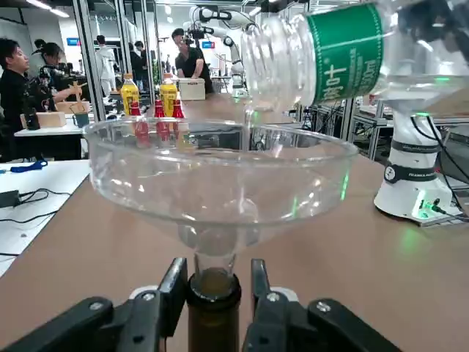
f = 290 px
(1) Report the horizontal and vertical correction that brings the gripper in line with the funnel seen at x=176, y=199.
Solution: Go 1.2 centimetres left and 5.1 centimetres up.
